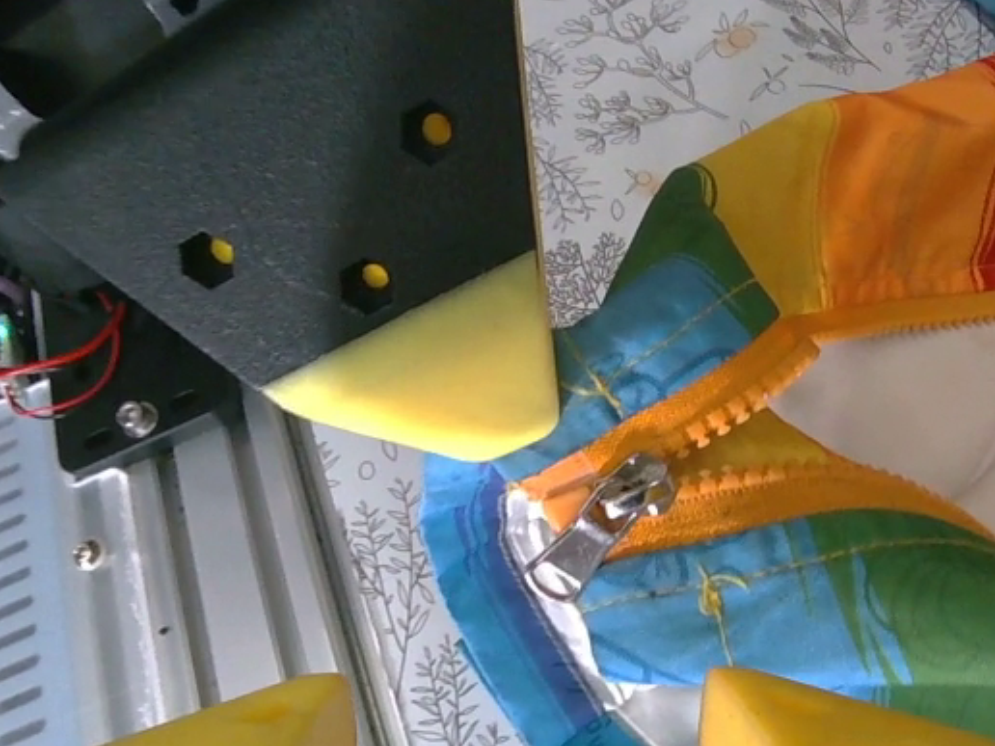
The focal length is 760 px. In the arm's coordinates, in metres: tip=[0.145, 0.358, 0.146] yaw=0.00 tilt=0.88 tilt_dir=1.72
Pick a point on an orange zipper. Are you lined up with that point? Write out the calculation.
Orange zipper: pixel (729, 388)
Spot straight below the gripper: (602, 735)
Offset right in the image ≈ 0.030 m
Offset up in the image ≈ 0.044 m
Image right, in the arm's axes = (cos(yaw), sin(yaw)) = (cos(0.00), sin(0.00)) = (1.000, 0.000)
Image up, in the arm's axes = (-sin(yaw), cos(yaw)) = (0.000, 1.000)
Move = offset right · image right + offset up · image up = 0.030 · (1.000, 0.000) + 0.044 · (0.000, 1.000) = (0.030, 0.044) m
Goal = tip + move = (0.145, 0.358) + (0.030, 0.044) = (0.175, 0.402) m
Length of the move = √(0.030² + 0.044²) = 0.053 m
Lined up (within 0.02 m)? 0.053 ≥ 0.02, so no
